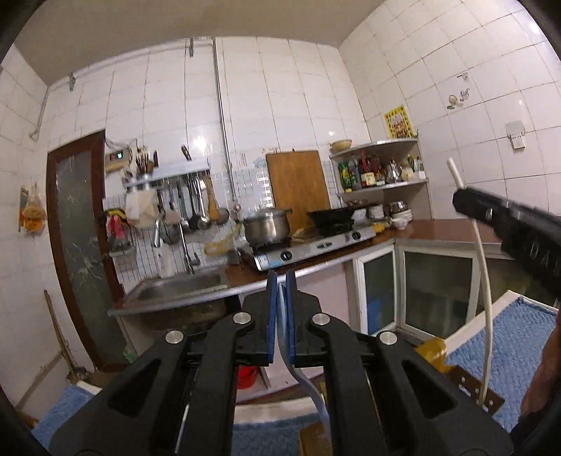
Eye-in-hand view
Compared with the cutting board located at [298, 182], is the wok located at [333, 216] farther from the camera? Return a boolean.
False
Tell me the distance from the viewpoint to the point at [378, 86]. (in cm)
152.8 centimeters, roughly.
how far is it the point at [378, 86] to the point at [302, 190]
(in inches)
48.6 inches
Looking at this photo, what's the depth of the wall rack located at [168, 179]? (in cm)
Looks like 122.8 centimeters.
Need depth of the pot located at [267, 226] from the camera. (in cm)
That's 108.4 centimeters.
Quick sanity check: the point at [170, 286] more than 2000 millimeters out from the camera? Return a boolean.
False
